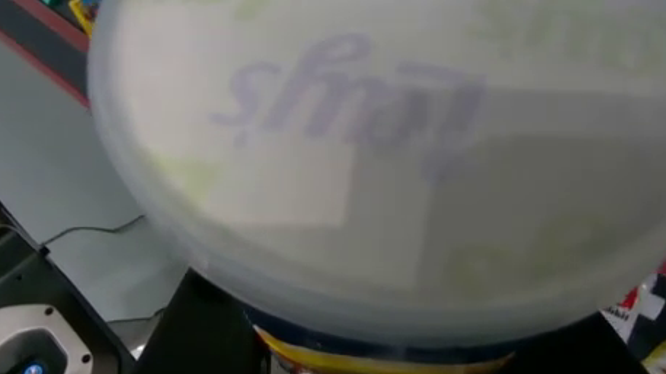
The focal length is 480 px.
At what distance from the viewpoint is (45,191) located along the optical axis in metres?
1.363

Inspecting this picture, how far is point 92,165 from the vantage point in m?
1.376

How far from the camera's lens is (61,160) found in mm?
1394

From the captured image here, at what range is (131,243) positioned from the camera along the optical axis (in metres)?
1.274

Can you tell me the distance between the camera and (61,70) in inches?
54.64

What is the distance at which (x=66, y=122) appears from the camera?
1.441m

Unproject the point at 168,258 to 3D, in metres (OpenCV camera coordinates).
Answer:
(-0.435, 0.189, 1.254)

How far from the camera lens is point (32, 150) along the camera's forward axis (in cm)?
141.9

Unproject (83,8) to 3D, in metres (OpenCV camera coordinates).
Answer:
(-0.486, -0.349, 0.907)

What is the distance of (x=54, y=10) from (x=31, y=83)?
69.8cm

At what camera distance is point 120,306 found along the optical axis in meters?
1.212

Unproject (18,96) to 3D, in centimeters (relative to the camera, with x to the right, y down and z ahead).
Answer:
(-101.3, -29.0, 150.1)

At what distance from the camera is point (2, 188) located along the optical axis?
138.0cm
